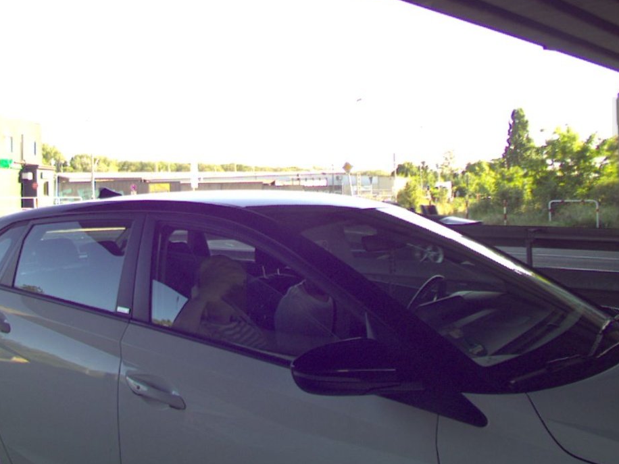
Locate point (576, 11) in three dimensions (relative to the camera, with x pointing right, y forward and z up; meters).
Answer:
(5.91, 16.33, 4.91)

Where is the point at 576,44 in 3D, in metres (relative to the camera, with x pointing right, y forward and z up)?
(6.55, 18.24, 4.67)

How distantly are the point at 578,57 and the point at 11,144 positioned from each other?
42.7 m

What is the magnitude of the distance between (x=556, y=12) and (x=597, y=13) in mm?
794

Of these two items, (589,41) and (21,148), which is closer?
(589,41)

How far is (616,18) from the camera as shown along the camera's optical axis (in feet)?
51.3

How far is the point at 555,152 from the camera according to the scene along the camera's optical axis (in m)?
54.0

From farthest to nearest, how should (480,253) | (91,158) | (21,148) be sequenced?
(91,158)
(21,148)
(480,253)

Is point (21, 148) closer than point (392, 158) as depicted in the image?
No

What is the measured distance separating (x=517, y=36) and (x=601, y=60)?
4.89 meters

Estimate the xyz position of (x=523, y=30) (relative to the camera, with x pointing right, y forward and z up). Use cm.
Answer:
(476, 1628, 451)

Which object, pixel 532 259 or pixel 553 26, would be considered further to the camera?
pixel 553 26

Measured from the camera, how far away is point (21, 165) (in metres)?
50.8

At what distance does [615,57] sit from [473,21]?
7.35 meters

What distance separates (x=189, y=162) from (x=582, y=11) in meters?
12.2

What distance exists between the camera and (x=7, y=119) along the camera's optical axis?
48.7 meters

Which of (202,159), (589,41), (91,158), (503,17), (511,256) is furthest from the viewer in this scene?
(91,158)

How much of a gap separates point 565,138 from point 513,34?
1515 inches

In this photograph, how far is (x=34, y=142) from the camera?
5294 cm

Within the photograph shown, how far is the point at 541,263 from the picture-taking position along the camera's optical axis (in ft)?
9.56

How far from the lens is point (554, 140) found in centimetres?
5342

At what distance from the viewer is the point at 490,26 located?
15614mm

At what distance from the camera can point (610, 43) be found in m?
18.2
